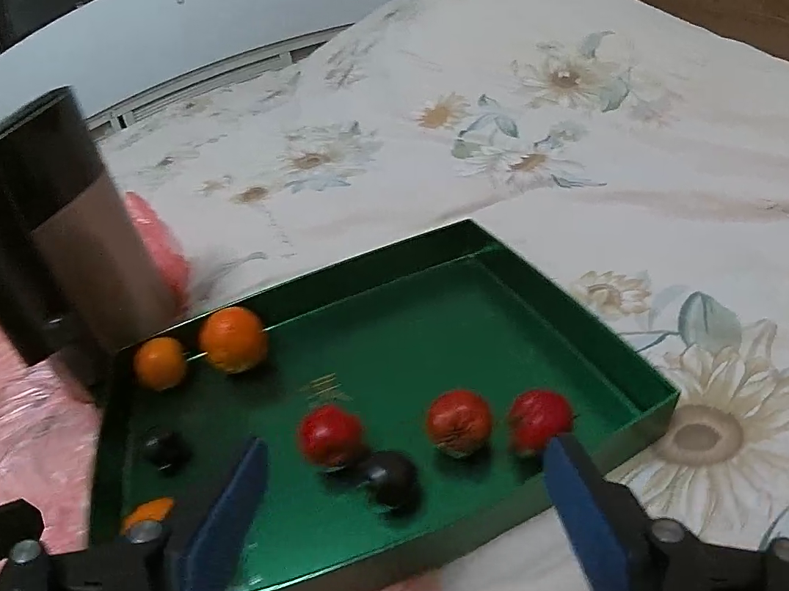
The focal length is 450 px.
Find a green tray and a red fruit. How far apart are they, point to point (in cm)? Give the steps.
Green tray: pixel (409, 321), depth ≈ 30.9 cm
Red fruit: pixel (457, 417), depth ≈ 20.5 cm
Offset in the image plane ≈ 4.9 cm
Depth offset = 30.9 - 20.5 = 10.4 cm
Straight-line distance = √(offset in the image plane² + depth offset²) = √(4.9² + 10.4²) = 11.5 cm
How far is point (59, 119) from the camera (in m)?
0.22
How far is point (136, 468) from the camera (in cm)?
23.8
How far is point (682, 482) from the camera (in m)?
0.17
